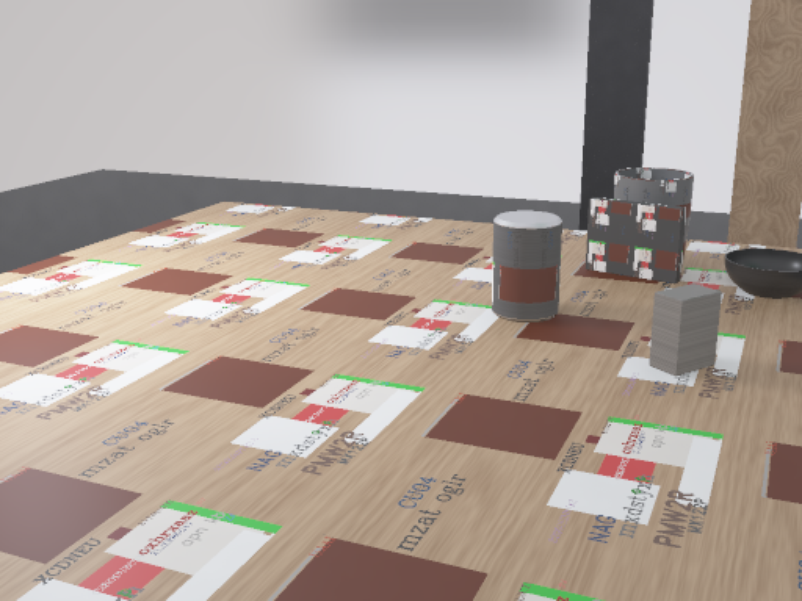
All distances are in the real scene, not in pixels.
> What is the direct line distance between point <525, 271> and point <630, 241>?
around 24 centimeters
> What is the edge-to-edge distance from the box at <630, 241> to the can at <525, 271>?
around 17 centimeters
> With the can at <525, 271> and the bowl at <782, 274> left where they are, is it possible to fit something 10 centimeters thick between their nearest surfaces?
yes
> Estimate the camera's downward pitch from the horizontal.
around 17°
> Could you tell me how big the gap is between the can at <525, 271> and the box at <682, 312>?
around 15 centimeters
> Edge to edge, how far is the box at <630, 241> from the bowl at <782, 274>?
around 5 centimeters
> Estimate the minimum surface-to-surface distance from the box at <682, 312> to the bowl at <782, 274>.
around 21 centimeters
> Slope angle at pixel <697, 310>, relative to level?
around 90°
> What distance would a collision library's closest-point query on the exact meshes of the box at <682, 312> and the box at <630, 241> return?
around 25 centimeters
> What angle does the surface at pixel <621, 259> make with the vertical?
around 0°
